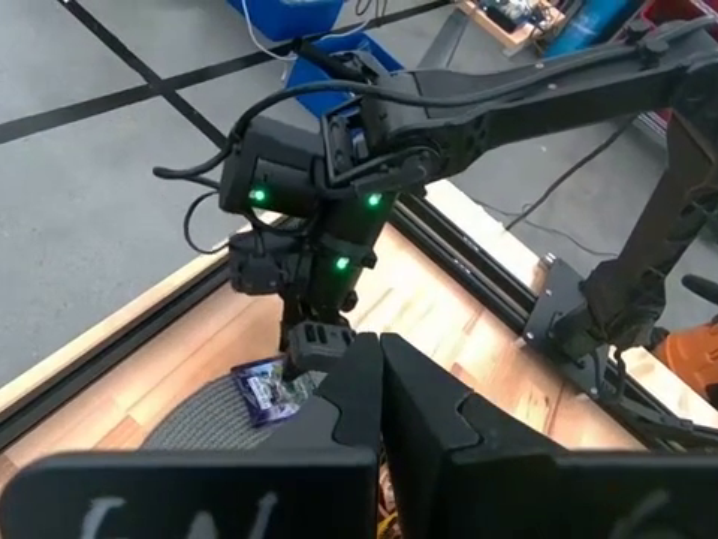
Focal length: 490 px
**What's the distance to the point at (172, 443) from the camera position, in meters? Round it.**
About 0.38 m

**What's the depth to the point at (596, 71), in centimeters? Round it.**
About 34 cm

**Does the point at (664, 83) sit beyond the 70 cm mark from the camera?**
Nope

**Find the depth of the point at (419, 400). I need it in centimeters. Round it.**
About 7 cm

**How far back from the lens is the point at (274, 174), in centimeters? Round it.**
About 34 cm

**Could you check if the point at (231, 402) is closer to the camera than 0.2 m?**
Nope

